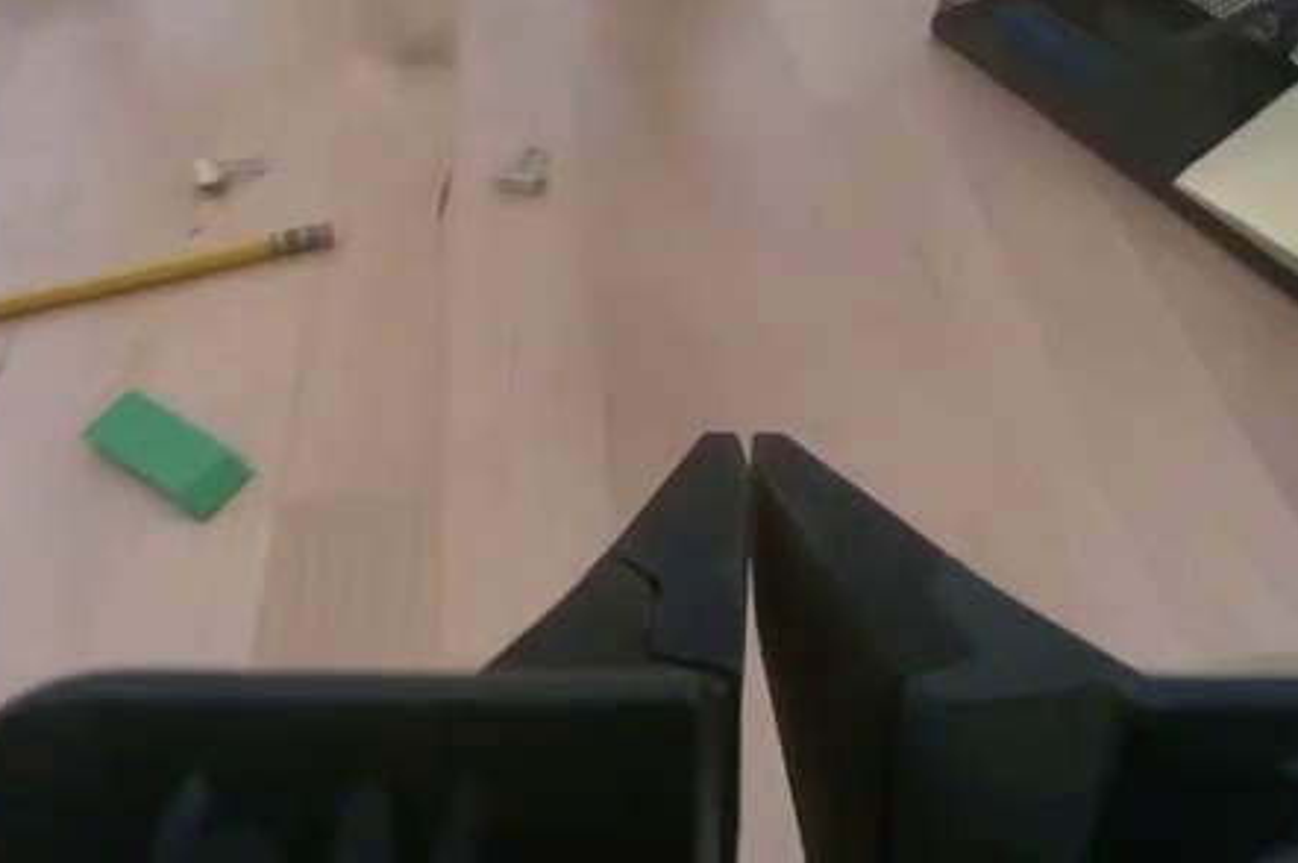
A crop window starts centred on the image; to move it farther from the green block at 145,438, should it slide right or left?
right

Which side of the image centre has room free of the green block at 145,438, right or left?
right

